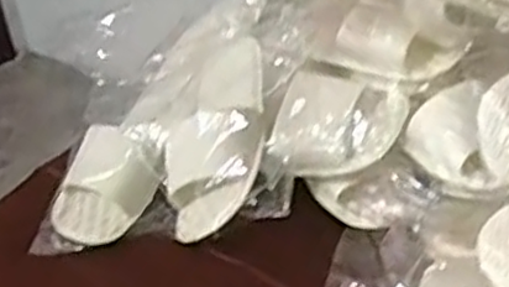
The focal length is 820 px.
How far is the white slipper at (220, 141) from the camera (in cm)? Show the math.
Edges: (215, 51), (214, 233)
True size parallel to the image plane ≈ 18.2 cm
Apparent size = √((215 − 214)² + (233 − 51)²) = 182 px
Distance from the camera = focal length × true size ÷ apparent size = 820 × 18.2 ÷ 182 = 82.0 cm
